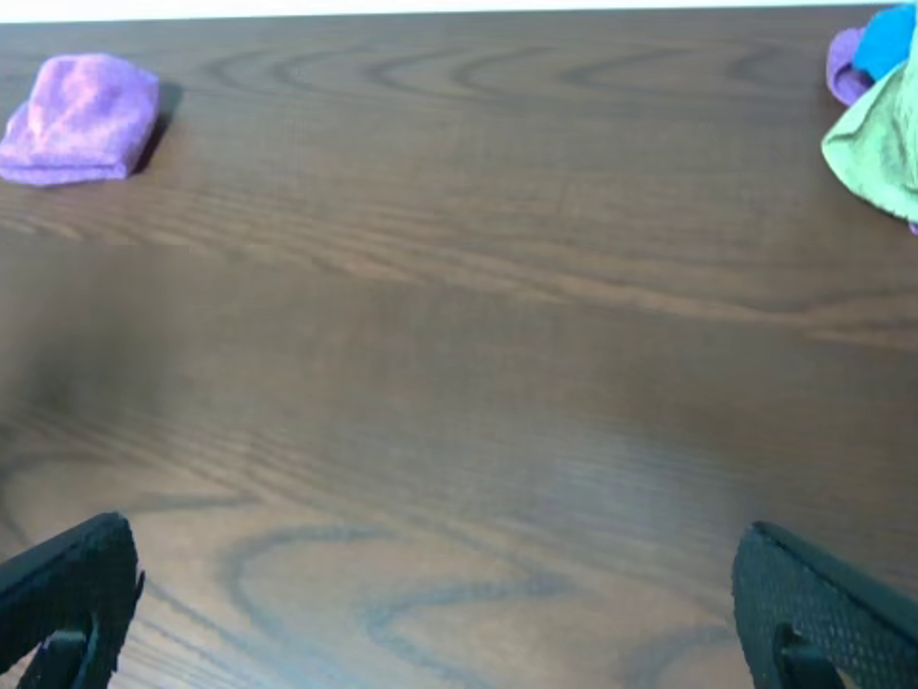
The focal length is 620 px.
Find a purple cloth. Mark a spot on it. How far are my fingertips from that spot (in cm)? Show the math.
Where the fingertips would meet: at (427, 569), depth ≈ 9.5 cm
Purple cloth: at (79, 127), depth ≈ 59.3 cm
Ahead = object depth - fingertip depth = 59.3 - 9.5 = 49.8 cm
Right of the fingertips ≈ -33.6 cm
Down from the fingertips ≈ -24.1 cm
Straight-line distance = √(ahead² + right² + down²) = √(49.8² + (-33.6)² + (-24.1)²) = 64.7 cm
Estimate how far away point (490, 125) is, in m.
0.535
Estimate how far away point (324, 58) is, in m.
0.645
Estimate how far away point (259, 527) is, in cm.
38.1
